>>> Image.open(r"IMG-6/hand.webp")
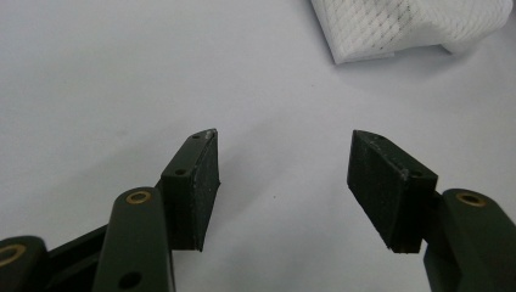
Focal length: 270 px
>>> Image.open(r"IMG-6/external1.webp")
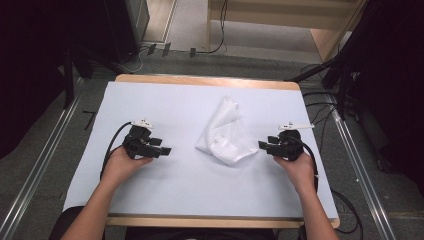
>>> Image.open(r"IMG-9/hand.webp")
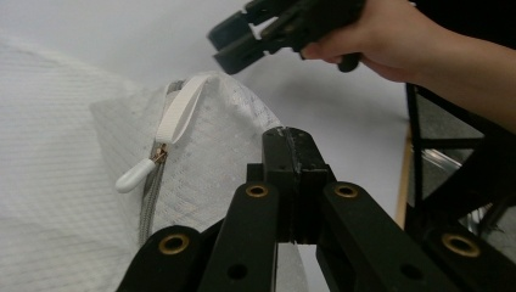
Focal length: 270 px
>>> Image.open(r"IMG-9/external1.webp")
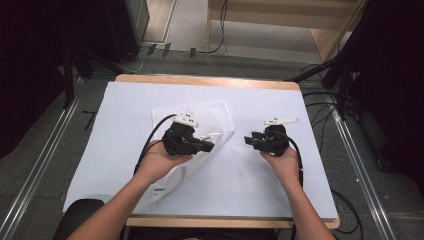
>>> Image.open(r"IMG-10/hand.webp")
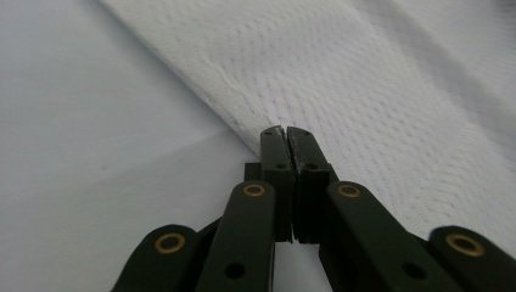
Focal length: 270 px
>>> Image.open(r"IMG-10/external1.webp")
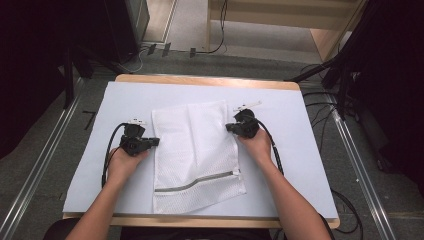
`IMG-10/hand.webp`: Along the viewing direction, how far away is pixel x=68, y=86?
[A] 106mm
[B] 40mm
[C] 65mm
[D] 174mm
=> A
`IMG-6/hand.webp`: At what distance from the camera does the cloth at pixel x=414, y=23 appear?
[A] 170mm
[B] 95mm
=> A
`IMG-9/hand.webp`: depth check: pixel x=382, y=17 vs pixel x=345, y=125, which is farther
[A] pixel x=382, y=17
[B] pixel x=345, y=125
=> B
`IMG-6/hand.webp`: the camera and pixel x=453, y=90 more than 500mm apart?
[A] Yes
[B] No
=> B
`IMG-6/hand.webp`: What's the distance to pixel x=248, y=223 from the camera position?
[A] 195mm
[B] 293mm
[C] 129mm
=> C
